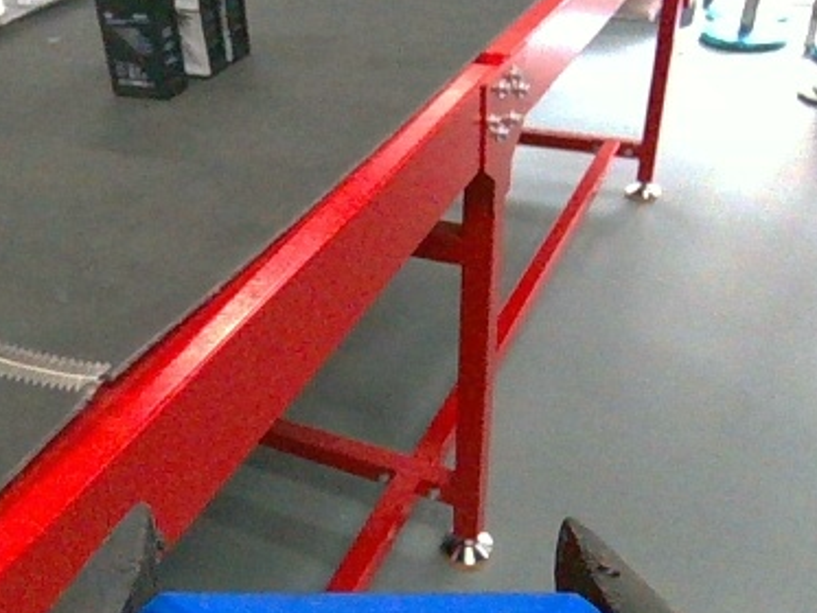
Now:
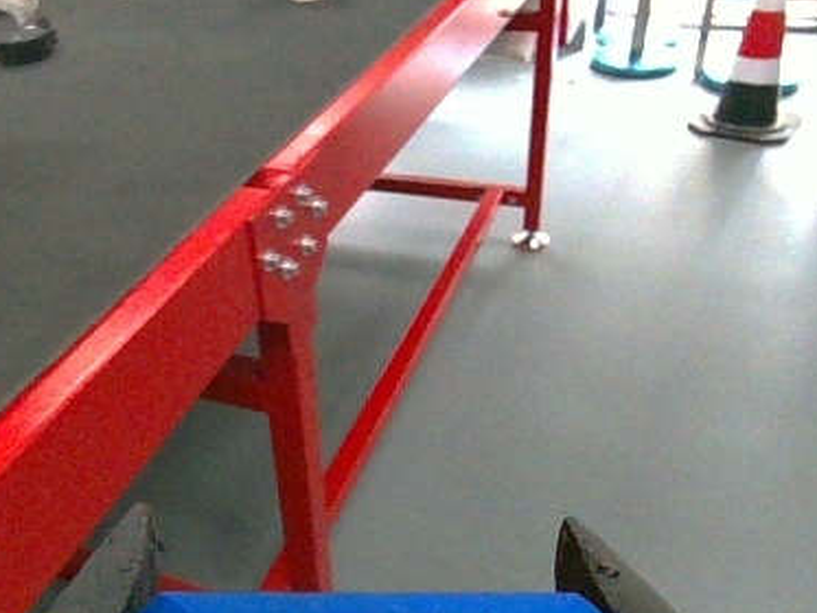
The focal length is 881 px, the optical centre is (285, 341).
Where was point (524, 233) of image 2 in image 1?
[637, 184]
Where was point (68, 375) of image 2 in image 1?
[382, 164]
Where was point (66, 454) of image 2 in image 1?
[383, 217]
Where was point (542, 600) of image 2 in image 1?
on the gripper
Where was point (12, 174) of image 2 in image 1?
[275, 54]
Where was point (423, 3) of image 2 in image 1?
out of view
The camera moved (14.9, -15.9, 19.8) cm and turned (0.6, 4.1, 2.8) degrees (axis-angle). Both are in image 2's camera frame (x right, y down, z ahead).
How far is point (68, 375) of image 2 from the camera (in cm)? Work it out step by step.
Same point in image 1: (382, 164)
Lens distortion: small
Corrected for the turn = (382, 164) rotated by (-0.6, -4.1, -2.8) degrees = (310, 171)
Disparity in x = 310 - 68 = 242 px
Pixels from centre = 310 - 285 = 25 px
Depth = (focal length * move right - pixels from centre * move ahead) / disparity = (881 * 14.9 - 25 * 19.8) / 242 = (13126.9 - 495) / 242 = 12631.9 / 242 = 52.2 cm
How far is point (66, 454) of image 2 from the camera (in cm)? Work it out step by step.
Same point in image 1: (383, 217)
Lens distortion: small
Corrected for the turn = (383, 217) rotated by (-0.6, -4.1, -2.8) degrees = (314, 224)
Disparity in x = 314 - 66 = 248 px
Pixels from centre = 314 - 285 = 29 px
Depth = (focal length * move right - pixels from centre * move ahead) / disparity = (881 * 14.9 - 29 * 19.8) / 248 = (13126.9 - 574.2) / 248 = 12552.7 / 248 = 50.6 cm
